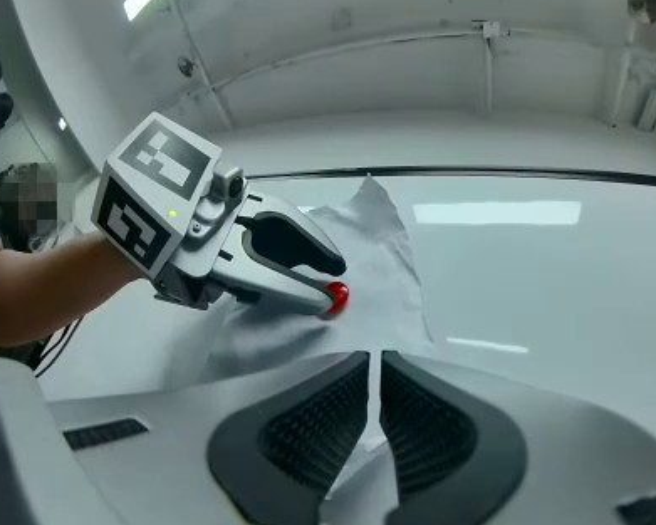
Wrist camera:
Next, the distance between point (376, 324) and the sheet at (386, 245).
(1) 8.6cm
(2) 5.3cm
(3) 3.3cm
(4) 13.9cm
1
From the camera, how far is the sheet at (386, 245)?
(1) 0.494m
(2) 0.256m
2
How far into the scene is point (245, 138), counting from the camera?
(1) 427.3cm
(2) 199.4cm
2
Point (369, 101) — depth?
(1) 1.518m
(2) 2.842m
1
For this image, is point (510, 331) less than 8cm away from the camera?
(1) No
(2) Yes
1
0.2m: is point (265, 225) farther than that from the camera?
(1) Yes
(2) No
1
